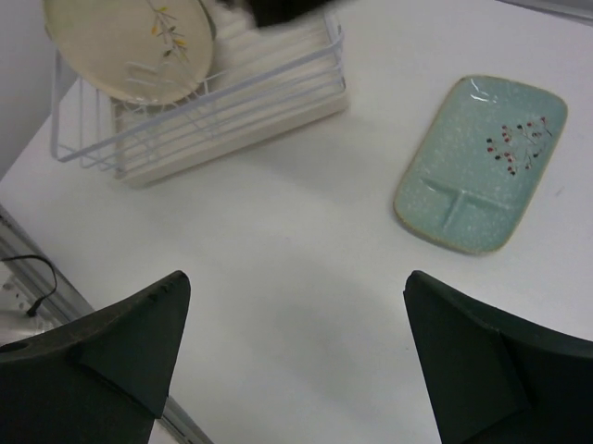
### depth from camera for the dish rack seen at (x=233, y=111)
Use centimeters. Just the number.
54.5

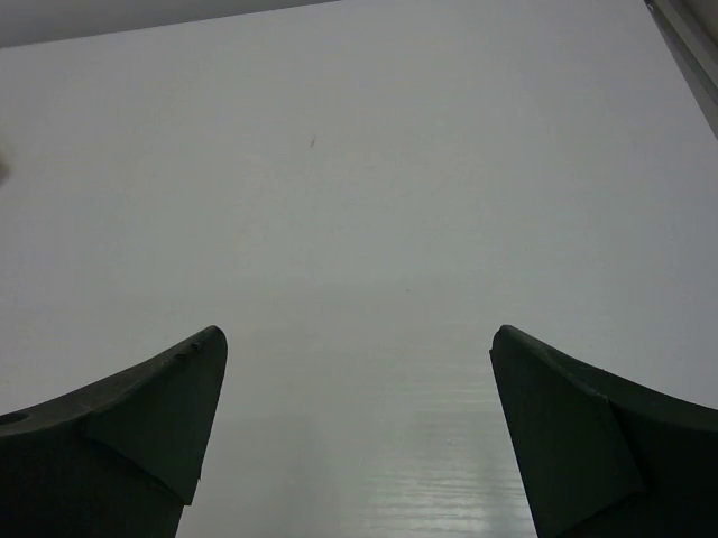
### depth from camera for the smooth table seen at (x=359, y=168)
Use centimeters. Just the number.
31.7

